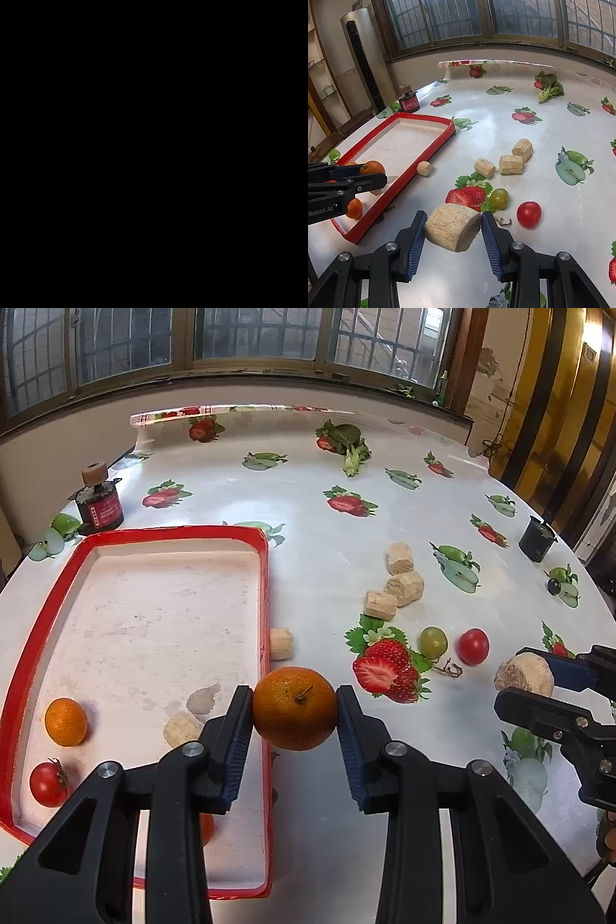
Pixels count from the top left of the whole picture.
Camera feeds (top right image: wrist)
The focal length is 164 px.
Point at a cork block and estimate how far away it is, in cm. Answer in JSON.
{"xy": [452, 226], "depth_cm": 10.2}
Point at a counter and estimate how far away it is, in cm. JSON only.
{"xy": [568, 202], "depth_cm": 19.2}
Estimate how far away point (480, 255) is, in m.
0.176
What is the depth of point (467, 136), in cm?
33.2
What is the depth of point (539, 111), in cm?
35.8
